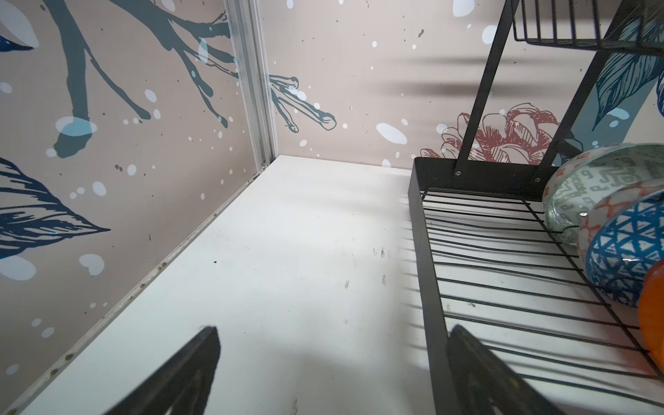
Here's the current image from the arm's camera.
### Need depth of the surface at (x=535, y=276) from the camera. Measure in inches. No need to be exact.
10 in

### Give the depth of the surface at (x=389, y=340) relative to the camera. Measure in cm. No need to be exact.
20 cm

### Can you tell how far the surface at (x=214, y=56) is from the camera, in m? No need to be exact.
0.38 m

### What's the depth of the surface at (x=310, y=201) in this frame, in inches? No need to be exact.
14 in

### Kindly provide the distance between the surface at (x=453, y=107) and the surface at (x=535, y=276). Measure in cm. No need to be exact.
29 cm

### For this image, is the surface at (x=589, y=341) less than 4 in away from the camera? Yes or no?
no

